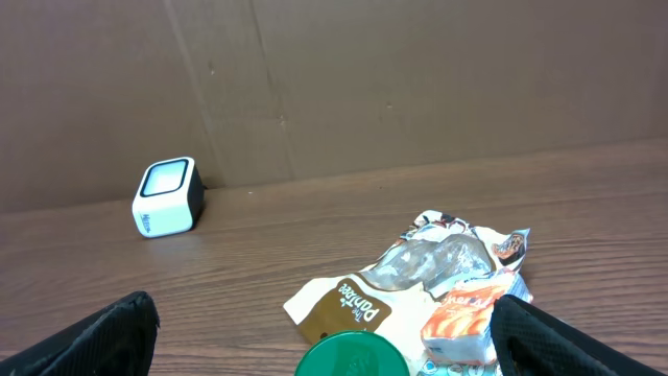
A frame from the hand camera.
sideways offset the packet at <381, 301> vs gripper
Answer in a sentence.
The left/right displacement of the packet at <381, 301> relative to the tool tip is 1.7 in right.
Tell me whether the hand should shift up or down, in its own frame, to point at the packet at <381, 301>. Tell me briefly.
Go down.
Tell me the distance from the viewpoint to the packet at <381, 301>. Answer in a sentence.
The distance between the lens and the packet at <381, 301> is 11.5 in.
